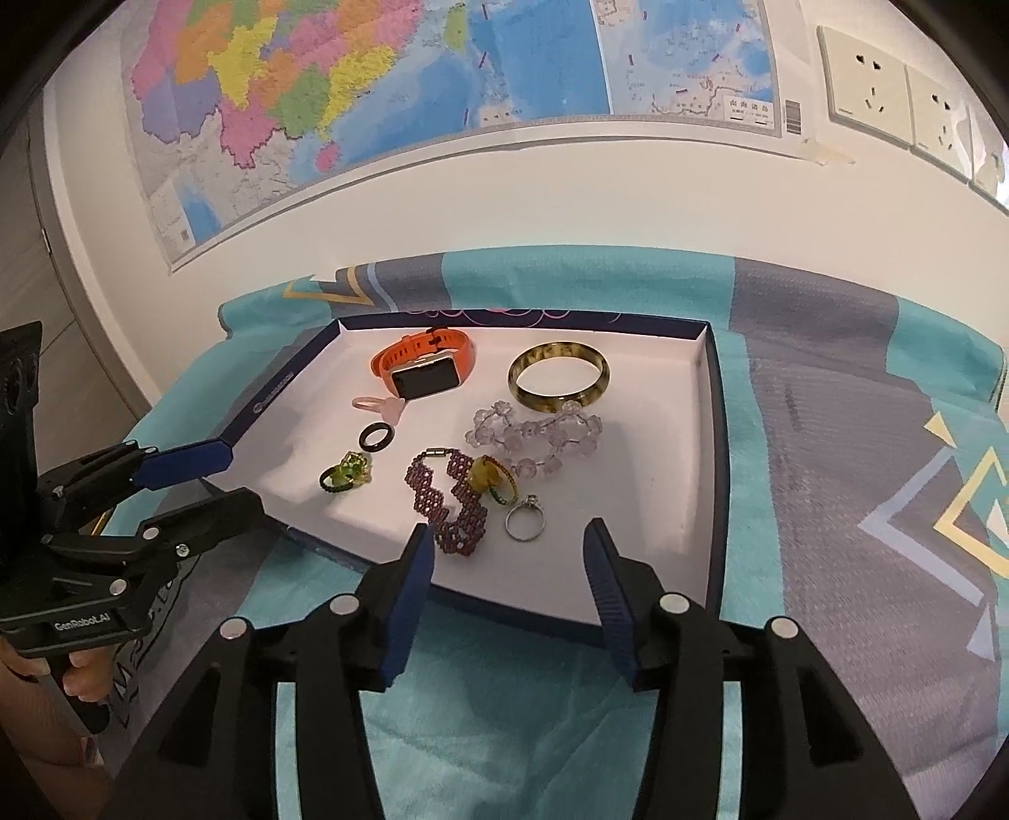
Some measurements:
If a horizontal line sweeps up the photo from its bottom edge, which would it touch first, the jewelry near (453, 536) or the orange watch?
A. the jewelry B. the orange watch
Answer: A. the jewelry
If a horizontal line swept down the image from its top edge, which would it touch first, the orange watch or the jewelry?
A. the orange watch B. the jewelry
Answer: A. the orange watch
